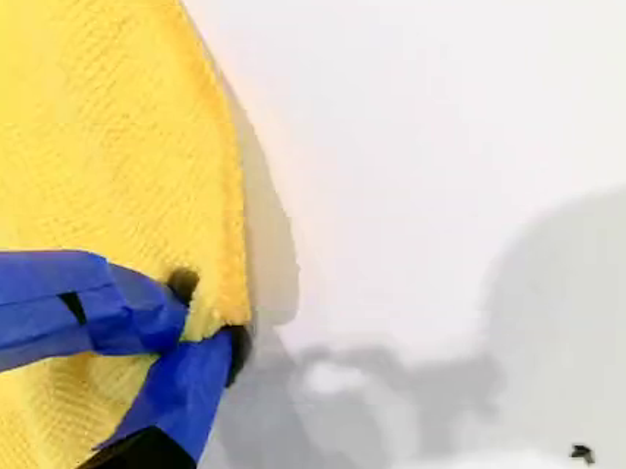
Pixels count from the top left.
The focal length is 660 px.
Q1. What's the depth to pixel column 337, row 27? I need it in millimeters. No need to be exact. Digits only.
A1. 151

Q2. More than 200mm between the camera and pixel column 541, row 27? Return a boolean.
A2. false

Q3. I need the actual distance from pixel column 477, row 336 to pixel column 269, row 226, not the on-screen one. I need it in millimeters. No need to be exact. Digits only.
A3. 54

